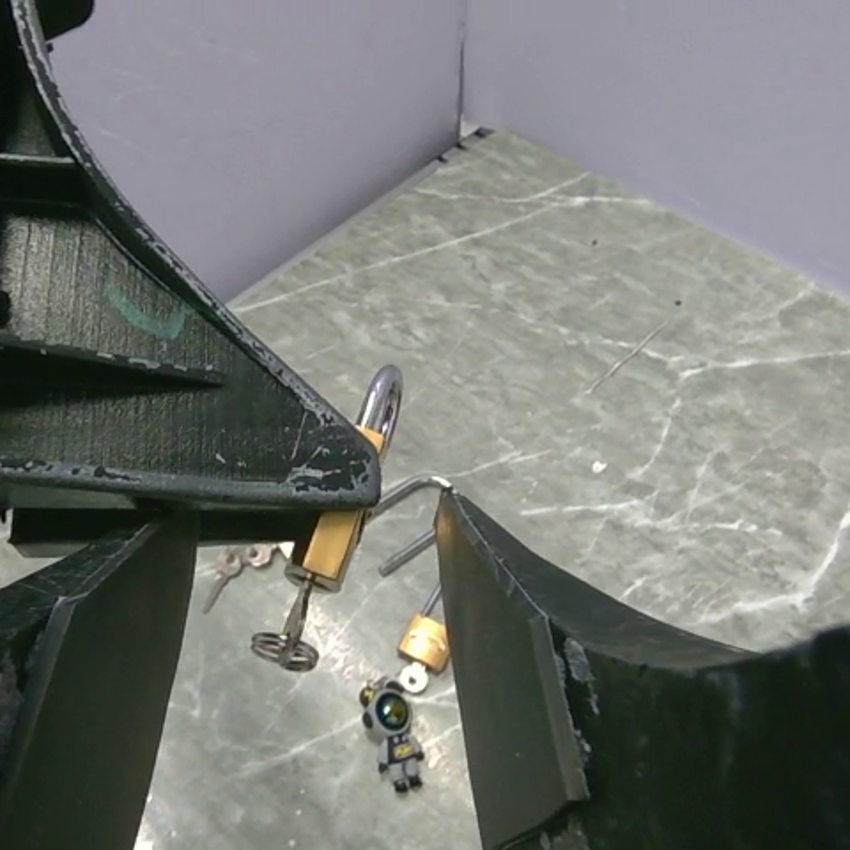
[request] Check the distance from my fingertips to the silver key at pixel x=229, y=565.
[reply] 34.9 cm
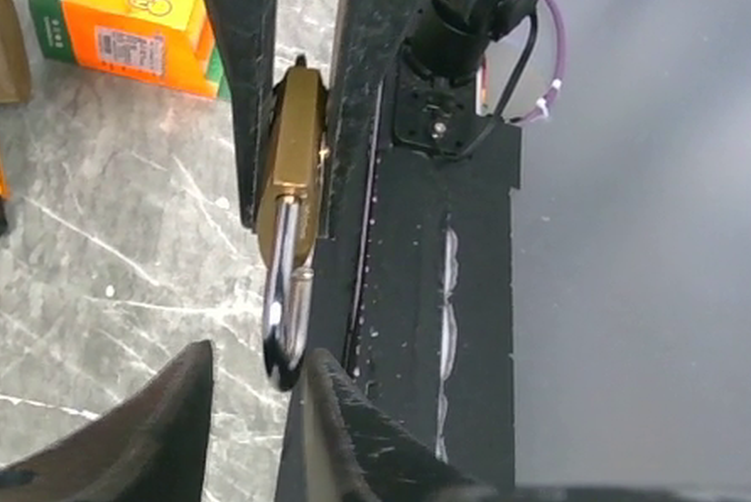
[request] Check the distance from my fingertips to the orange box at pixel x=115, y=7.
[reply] 39.9 cm
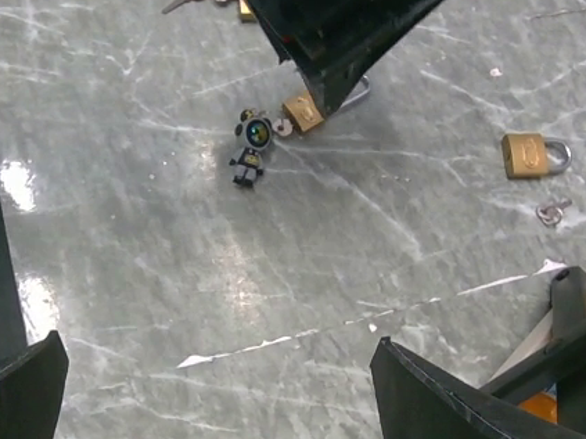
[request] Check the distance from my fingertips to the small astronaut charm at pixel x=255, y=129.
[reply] 30.8 cm
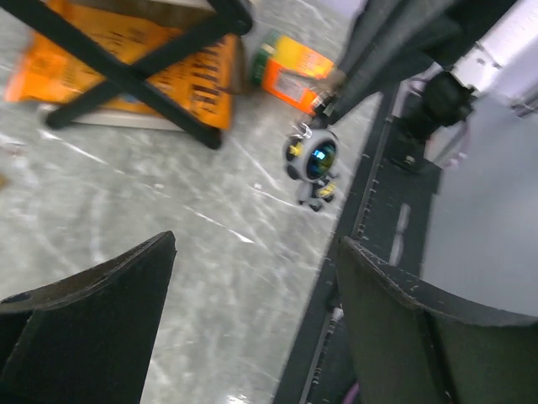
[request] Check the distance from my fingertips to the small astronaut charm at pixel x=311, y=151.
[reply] 4.9 cm
